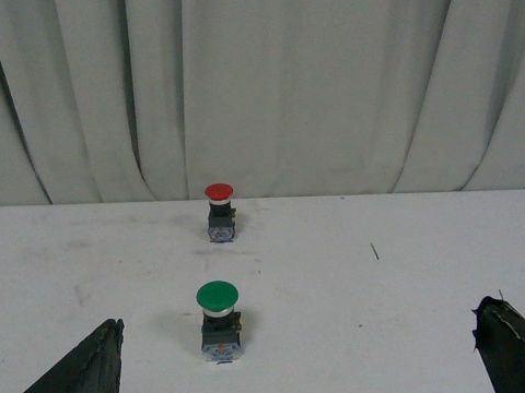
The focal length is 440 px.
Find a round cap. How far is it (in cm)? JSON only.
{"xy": [218, 297], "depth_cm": 39.3}
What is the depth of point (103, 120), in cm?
61.4
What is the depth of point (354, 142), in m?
0.651
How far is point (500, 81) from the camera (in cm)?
59.7
